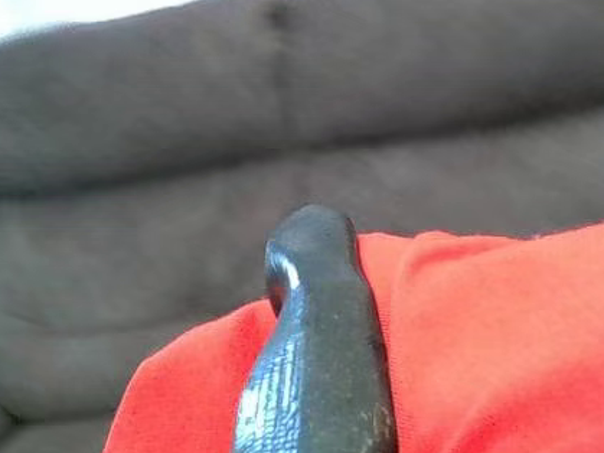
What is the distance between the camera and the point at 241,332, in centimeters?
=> Roughly 9.0 cm from the viewpoint.
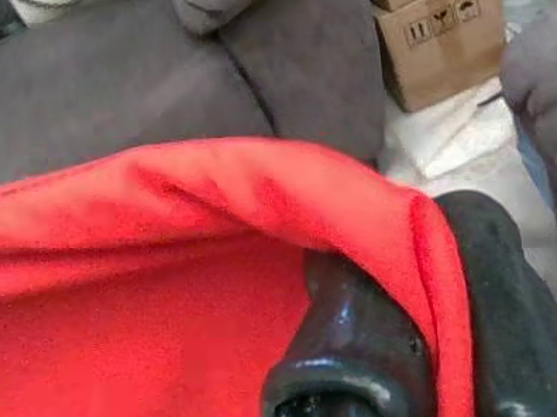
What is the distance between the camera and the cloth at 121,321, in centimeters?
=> Roughly 12.3 cm from the viewpoint.
